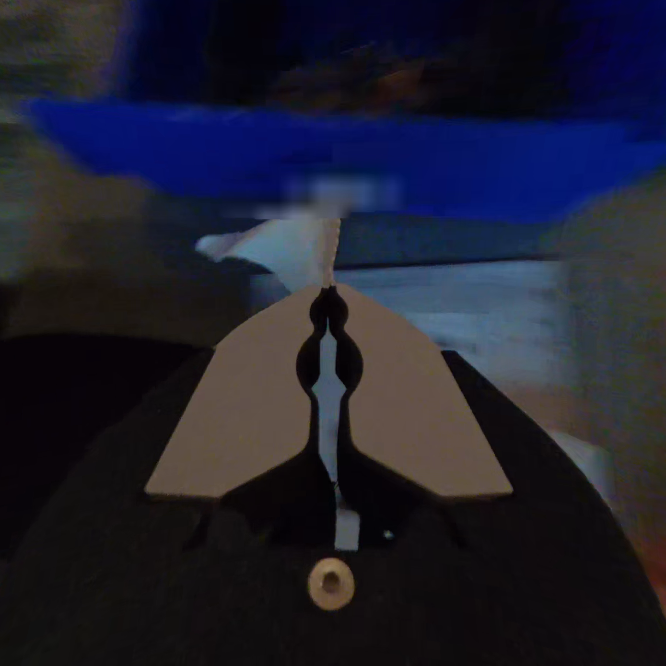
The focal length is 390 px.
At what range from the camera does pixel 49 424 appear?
0.755 feet

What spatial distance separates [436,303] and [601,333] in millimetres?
100

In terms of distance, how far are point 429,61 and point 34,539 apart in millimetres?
323

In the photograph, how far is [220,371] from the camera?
0.088 metres

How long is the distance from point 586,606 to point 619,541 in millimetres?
13

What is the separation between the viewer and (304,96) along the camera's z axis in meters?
0.267

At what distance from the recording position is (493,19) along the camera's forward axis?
0.262m

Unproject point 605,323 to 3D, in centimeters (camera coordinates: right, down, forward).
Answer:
(16.7, -0.6, 23.6)

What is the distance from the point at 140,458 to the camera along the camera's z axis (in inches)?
2.76

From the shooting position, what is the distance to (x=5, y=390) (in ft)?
0.774

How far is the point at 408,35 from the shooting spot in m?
0.270

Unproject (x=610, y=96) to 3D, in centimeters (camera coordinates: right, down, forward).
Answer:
(14.2, -12.1, 19.2)

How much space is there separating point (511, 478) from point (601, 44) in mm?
257

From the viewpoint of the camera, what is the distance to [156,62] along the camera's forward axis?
24.6 centimetres

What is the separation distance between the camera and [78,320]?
0.258 meters

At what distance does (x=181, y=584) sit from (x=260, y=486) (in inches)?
0.73

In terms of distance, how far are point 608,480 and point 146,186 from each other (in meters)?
0.349

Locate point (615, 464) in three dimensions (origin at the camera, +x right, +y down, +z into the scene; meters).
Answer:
(0.161, 0.075, 0.223)
